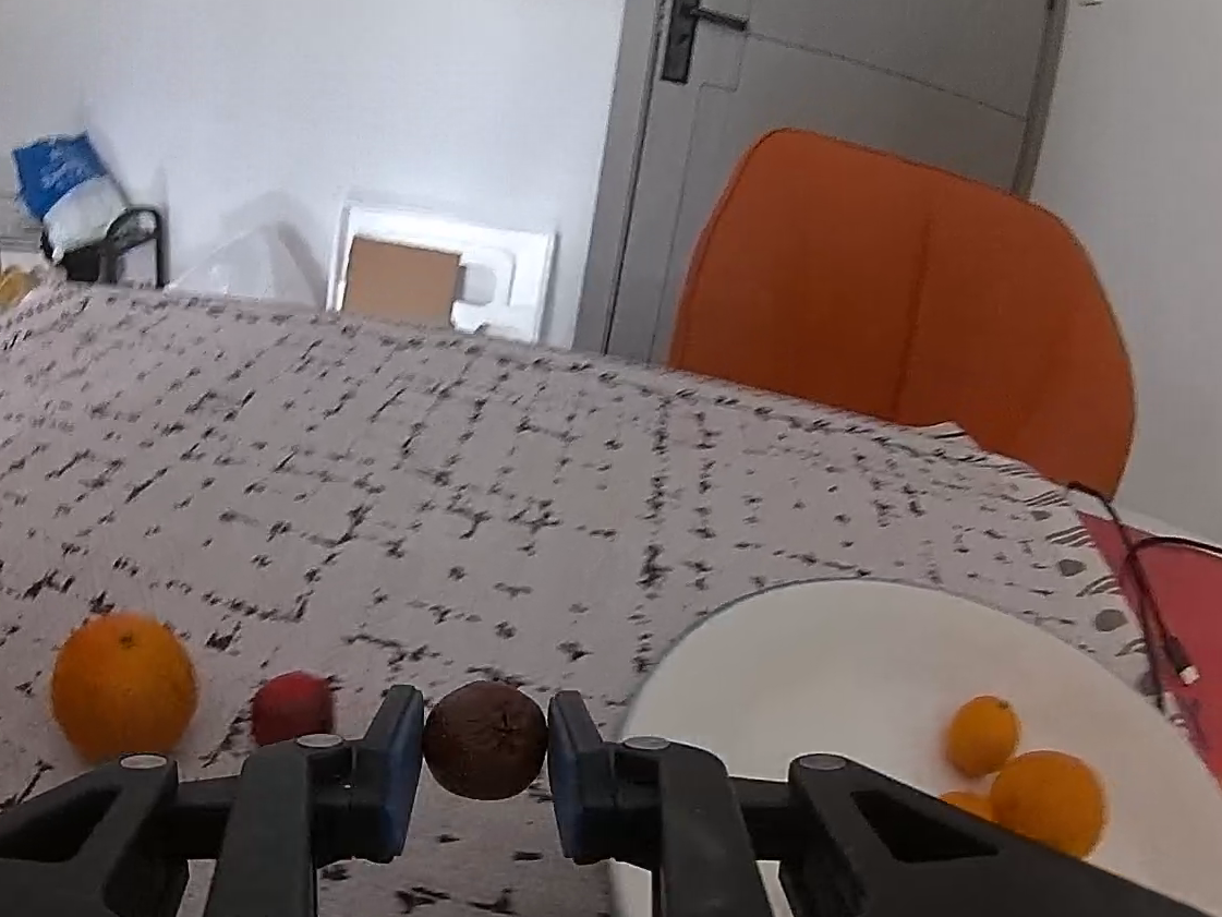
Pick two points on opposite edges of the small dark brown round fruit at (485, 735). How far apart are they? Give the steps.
Physical span ≈ 1.9 cm
Edge pixels: (485, 680), (485, 800)
Span in pixels = 800 − 680 = 120 px
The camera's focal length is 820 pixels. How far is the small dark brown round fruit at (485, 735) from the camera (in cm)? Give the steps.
Distance = focal length × physical span / span in pixels = 820 × 1.9 / 120 = 13.0 cm
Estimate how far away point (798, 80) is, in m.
1.348
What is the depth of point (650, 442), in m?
0.385
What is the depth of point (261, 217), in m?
1.740
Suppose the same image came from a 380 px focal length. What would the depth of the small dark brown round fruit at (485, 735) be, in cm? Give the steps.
Distance = focal length × physical span / span in pixels = 380 × 1.9 / 120 = 6.0 cm
